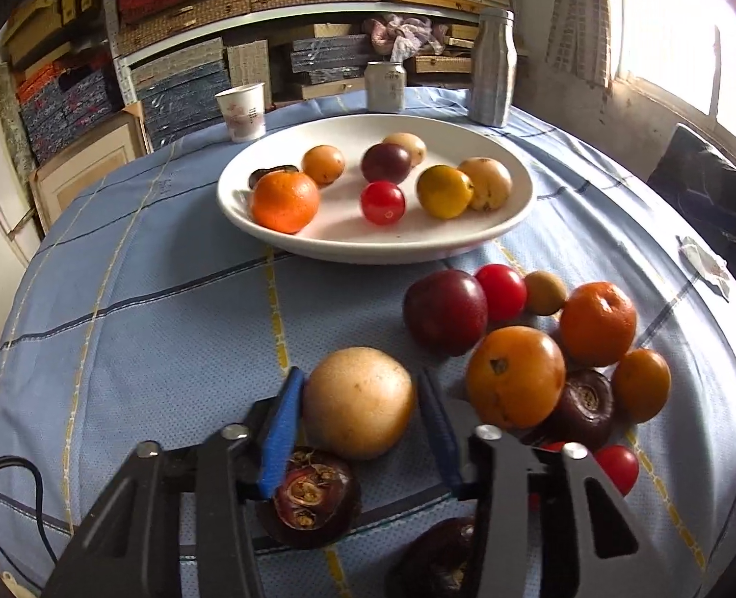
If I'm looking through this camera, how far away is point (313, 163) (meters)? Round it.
0.23 meters.
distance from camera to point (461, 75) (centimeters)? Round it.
111 centimeters.
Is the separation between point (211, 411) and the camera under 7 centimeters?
Nope.
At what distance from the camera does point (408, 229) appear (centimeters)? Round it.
20 centimeters.
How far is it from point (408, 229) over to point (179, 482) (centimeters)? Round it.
19 centimeters.
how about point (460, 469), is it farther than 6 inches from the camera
Nope.
